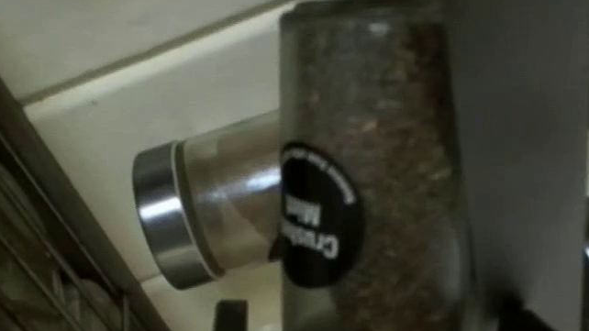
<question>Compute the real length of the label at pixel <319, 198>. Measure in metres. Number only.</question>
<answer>0.028</answer>
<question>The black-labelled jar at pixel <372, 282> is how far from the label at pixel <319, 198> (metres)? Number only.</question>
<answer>0.021</answer>
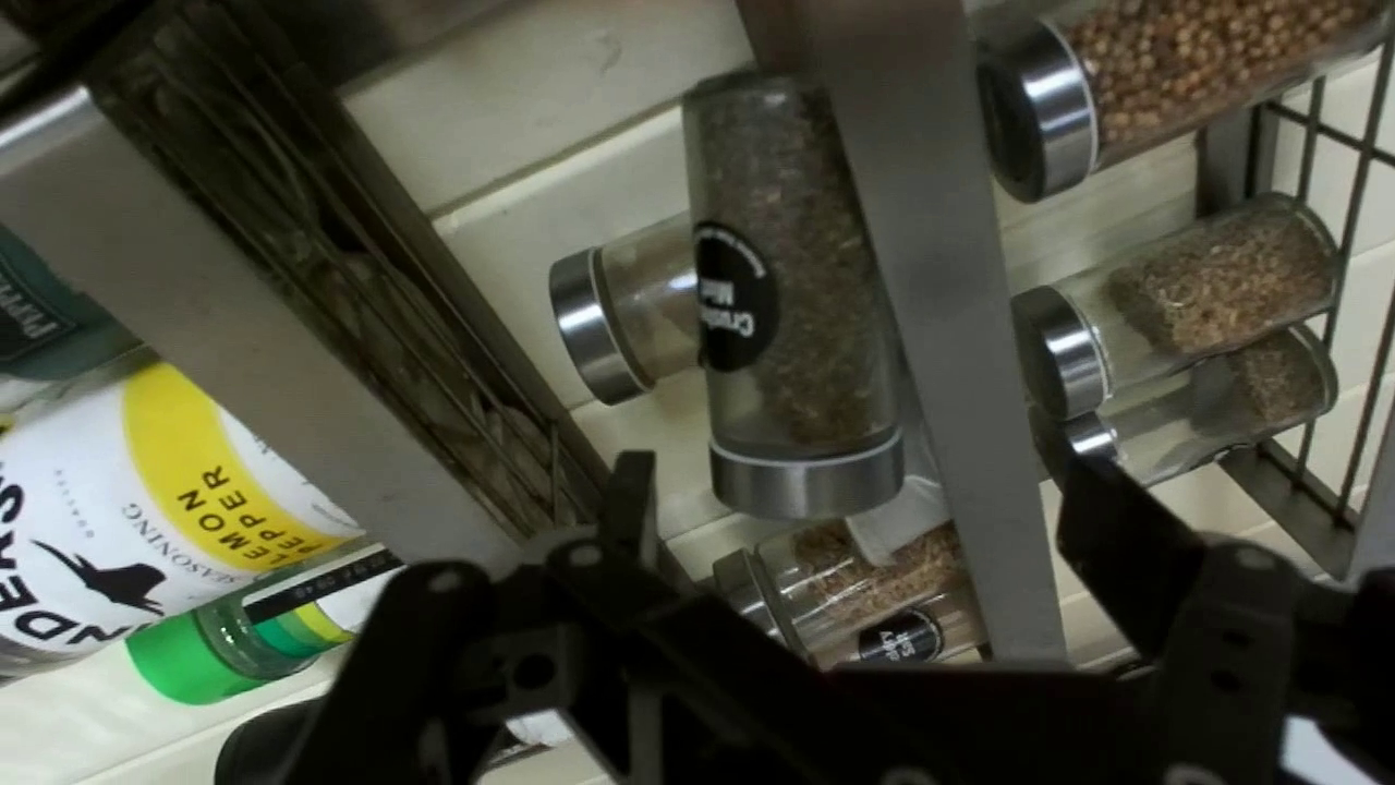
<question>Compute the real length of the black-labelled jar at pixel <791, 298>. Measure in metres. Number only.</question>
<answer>0.088</answer>
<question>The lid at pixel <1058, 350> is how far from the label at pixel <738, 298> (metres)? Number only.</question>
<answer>0.135</answer>
